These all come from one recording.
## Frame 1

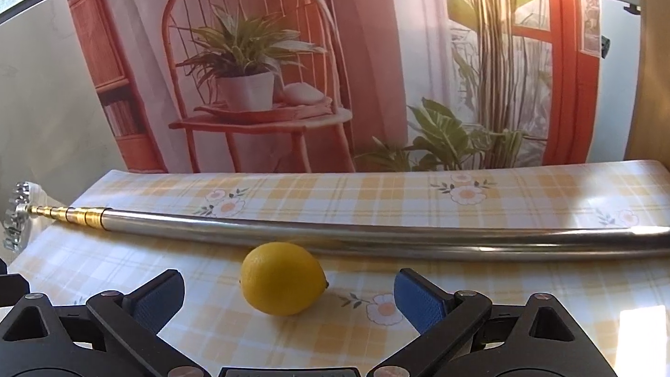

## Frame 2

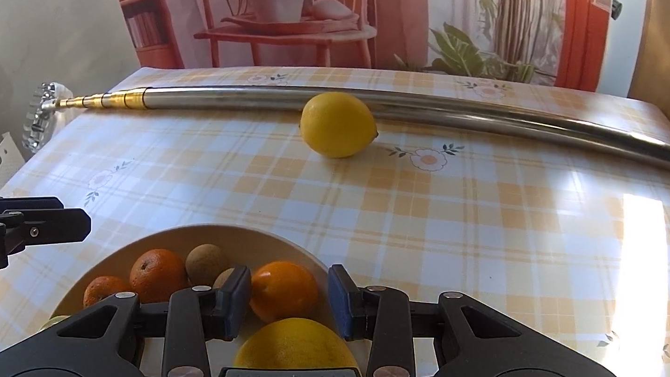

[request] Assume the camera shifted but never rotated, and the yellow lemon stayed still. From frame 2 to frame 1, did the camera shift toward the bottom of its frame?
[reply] no
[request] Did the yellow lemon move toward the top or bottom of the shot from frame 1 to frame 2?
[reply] top
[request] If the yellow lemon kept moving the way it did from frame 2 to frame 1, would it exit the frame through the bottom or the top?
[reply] the bottom
